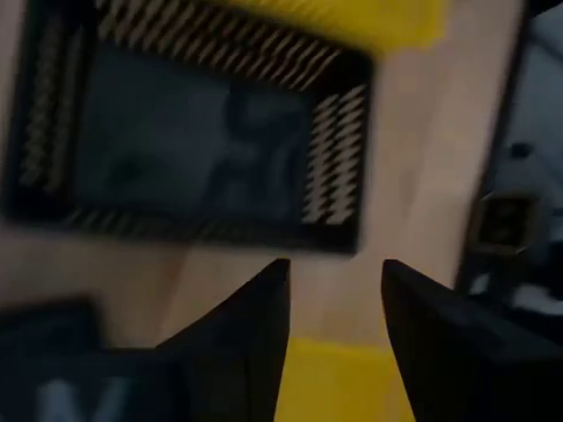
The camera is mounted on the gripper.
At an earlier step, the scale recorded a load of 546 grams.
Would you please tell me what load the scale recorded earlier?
The scale recorded a load of 546 grams.
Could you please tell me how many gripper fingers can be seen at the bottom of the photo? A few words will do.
Two gripper fingers
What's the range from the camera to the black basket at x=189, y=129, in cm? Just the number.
22.3
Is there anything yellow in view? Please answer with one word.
Yes
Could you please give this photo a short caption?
Dark basket on a wooden surface
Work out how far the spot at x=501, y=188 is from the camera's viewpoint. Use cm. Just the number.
27.9
